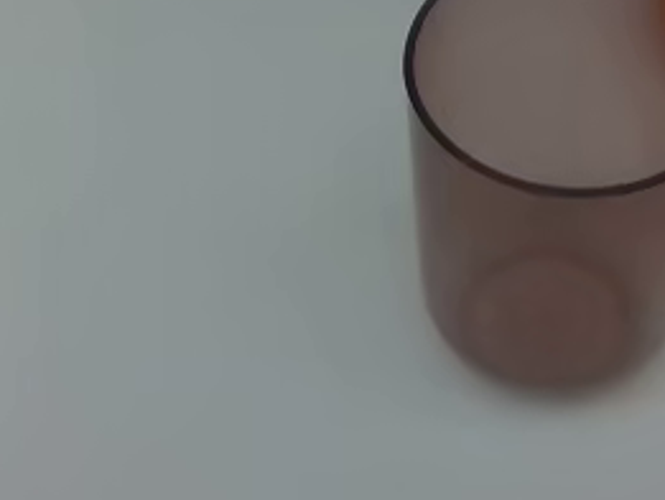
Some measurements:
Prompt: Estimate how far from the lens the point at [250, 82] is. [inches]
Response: 18.0 inches from the camera.

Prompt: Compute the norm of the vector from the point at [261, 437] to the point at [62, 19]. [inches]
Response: roughly 6.1 inches

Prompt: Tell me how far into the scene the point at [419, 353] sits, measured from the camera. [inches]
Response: It's roughly 16.0 inches from the lens.

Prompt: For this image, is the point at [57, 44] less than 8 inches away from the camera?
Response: nope

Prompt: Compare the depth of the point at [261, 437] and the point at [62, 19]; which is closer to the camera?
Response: The point at [261, 437] is nearer the lens.

